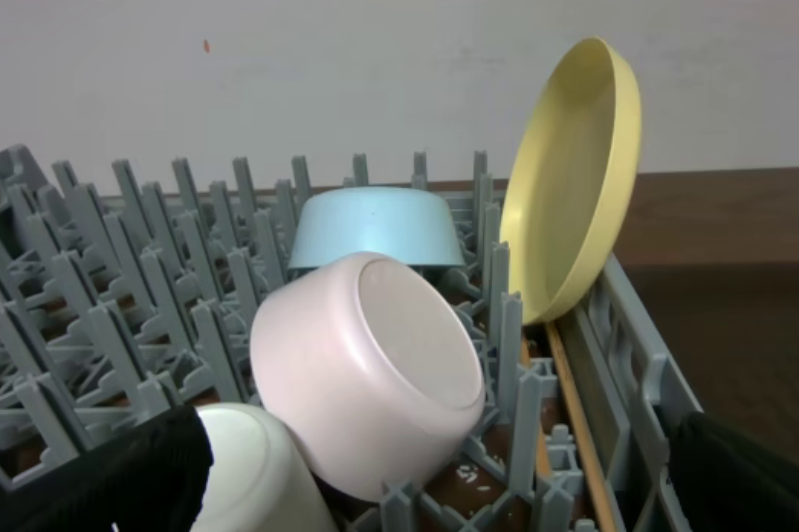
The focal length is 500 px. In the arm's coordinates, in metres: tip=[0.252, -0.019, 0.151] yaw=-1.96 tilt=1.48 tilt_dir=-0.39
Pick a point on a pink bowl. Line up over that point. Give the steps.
Pink bowl: at (367, 372)
Going straight down, the gripper lands: below the image
Offset right in the image ≈ -0.026 m
Offset up in the image ≈ 0.075 m
Image right, in the arm's axes = (cos(yaw), sin(yaw)) = (cos(-1.96), sin(-1.96)) = (-0.379, -0.925)
Image up, in the arm's axes = (-sin(yaw), cos(yaw)) = (0.925, -0.379)
Move = offset right * image right + offset up * image up = -0.026 * (-0.379, -0.925) + 0.075 * (0.925, -0.379) = (0.079, -0.004) m
Target = tip + move = (0.252, -0.019) + (0.079, -0.004) = (0.331, -0.023) m
Length of the move = sqrt(0.079^2 + (-0.004)^2) = 0.079 m
Lined up before the move (within 0.02 m)? 0.079 >= 0.02, so no
